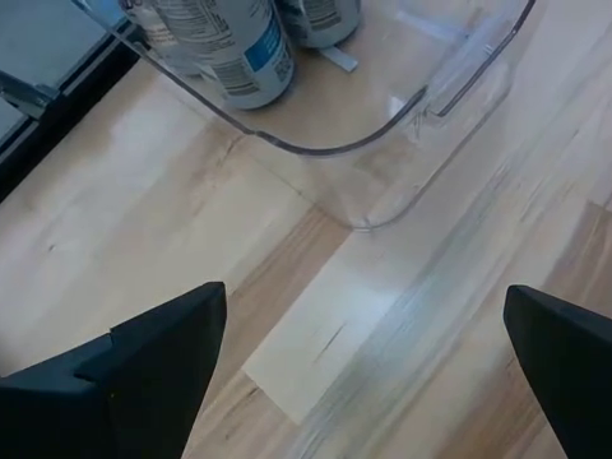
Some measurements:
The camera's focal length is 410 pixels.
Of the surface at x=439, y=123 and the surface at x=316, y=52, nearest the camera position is the surface at x=439, y=123.
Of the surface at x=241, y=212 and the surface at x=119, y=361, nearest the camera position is the surface at x=119, y=361.
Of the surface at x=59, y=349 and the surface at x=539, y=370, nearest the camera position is the surface at x=539, y=370.
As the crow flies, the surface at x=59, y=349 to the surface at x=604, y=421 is 28.4 centimeters.
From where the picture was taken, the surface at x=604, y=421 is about 7.0 centimeters away.
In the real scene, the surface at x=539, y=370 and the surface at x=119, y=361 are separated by 8.5 centimeters, point to point.
